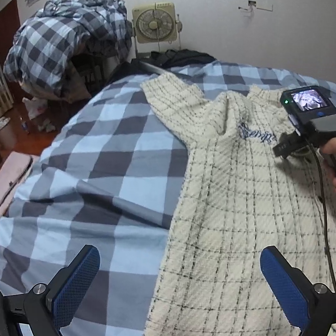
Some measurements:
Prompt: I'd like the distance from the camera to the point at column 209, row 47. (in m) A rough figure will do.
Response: 1.6 meters.

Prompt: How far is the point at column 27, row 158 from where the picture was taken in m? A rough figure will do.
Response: 1.2 meters.

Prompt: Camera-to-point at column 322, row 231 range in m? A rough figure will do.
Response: 0.2 meters.

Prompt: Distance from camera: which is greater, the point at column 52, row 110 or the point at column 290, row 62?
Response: The point at column 52, row 110.

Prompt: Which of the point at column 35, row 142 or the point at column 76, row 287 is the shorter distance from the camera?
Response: The point at column 76, row 287.

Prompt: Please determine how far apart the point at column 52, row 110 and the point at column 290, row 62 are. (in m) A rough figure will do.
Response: 2.7 meters.

